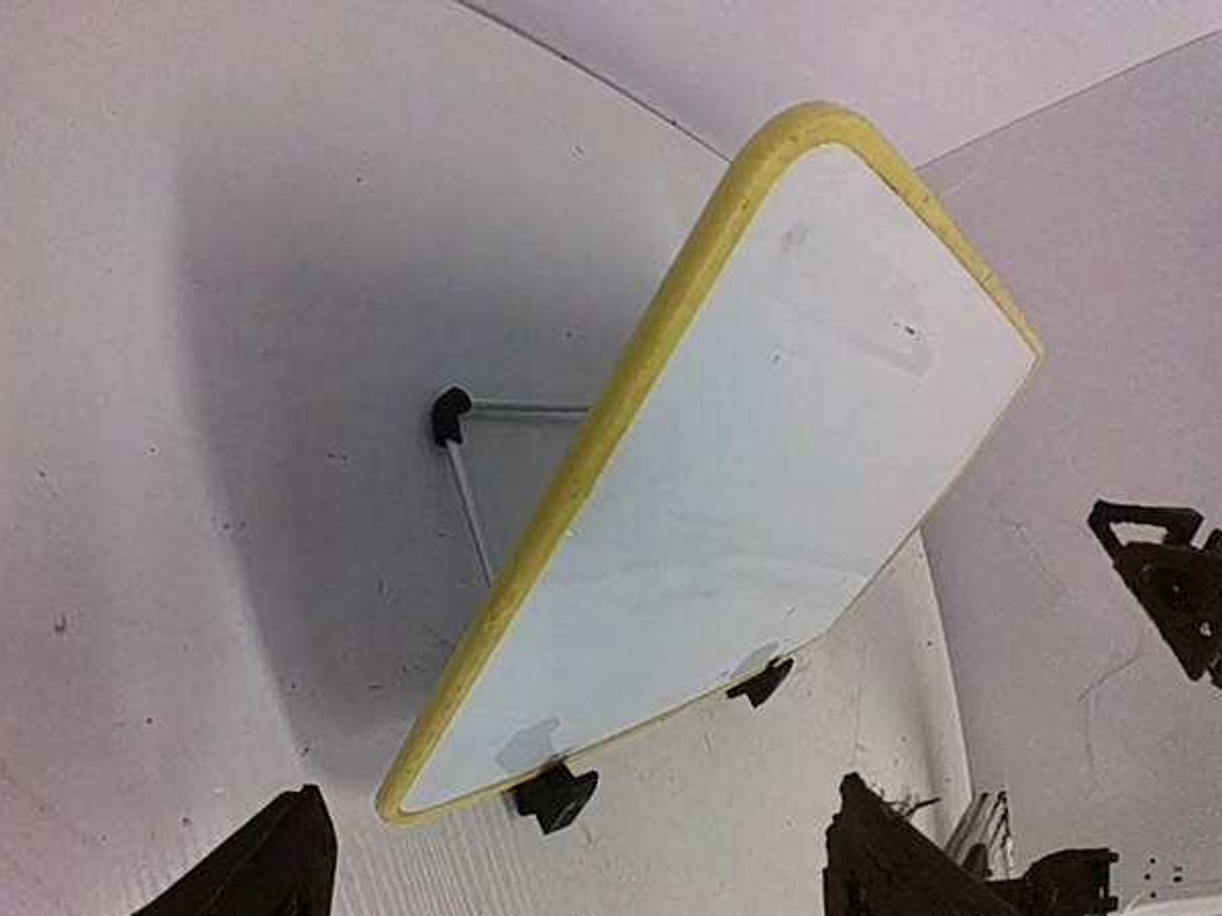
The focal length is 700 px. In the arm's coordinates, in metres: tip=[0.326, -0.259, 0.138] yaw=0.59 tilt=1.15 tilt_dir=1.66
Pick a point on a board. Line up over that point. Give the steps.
Board: pixel (827, 358)
Where the gripper would land: (251, 798)
Error right in the image: about 0.042 m
Error up in the image: about 0.091 m
Image right, in the arm's axes = (cos(yaw), sin(yaw)) = (cos(0.59), sin(0.59)) = (0.831, 0.556)
Image up, in the arm's axes = (-sin(yaw), cos(yaw)) = (-0.556, 0.831)
Move = error right * image right + error up * image up = 0.042 * (0.831, 0.556) + 0.091 * (-0.556, 0.831) = (-0.016, 0.099) m
New position = tip + move = (0.326, -0.259) + (-0.016, 0.099) = (0.310, -0.160) m
Length of the move = sqrt((-0.016)^2 + 0.099^2) = 0.100 m
Lined up already (within 0.02 m)? 0.100 >= 0.02, so no
